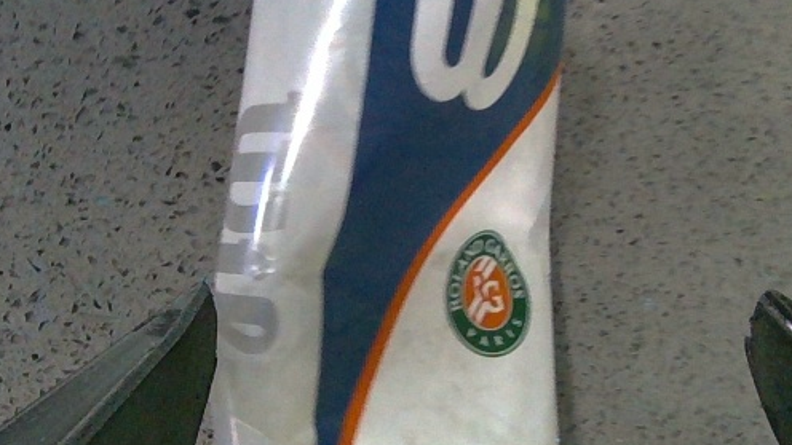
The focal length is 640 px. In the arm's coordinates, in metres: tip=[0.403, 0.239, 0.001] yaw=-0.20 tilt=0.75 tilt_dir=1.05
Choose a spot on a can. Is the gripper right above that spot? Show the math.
Can: pixel (384, 391)
Going straight down, the gripper lands at: (432, 301)
Error right in the image ≈ -0.009 m
Error up in the image ≈ -0.017 m
Image right, in the arm's axes = (cos(yaw), sin(yaw)) = (cos(-0.20), sin(-0.20)) = (0.980, -0.199)
Image up, in the arm's axes = (-sin(yaw), cos(yaw)) = (0.199, 0.980)
Move = error right × image right + error up × image up = -0.009 × (0.980, -0.199) + (-0.017) × (0.199, 0.980) = (-0.012, -0.015) m
Goal = tip + move = (0.403, 0.239) + (-0.012, -0.015) = (0.391, 0.224) m
Length of the move = √((-0.012)² + (-0.015)²) = 0.019 m
Lined up (within 0.02 m)? 0.019 < 0.02, so yes
